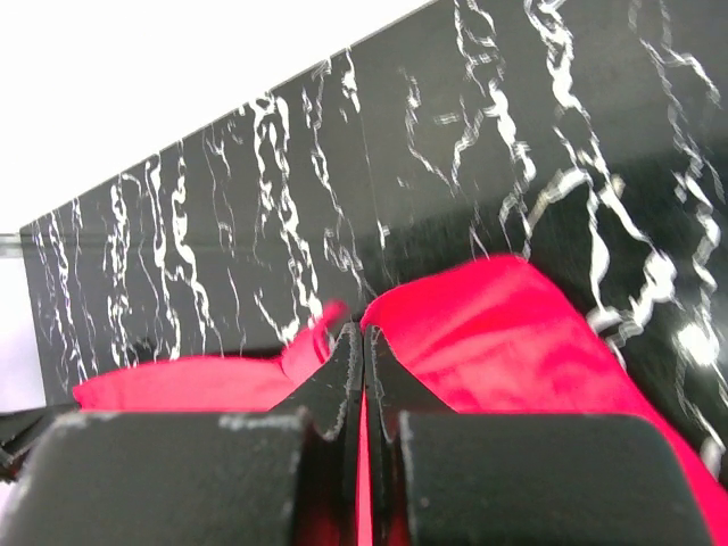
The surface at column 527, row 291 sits 24 centimeters from the camera.
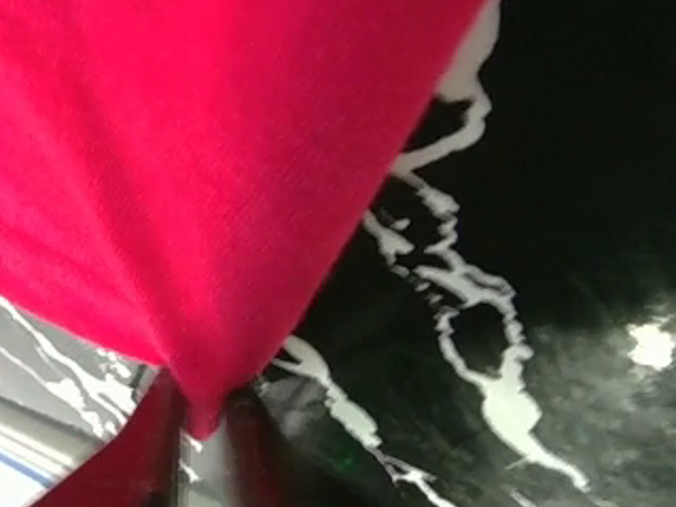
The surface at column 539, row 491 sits 12 centimeters from the camera.
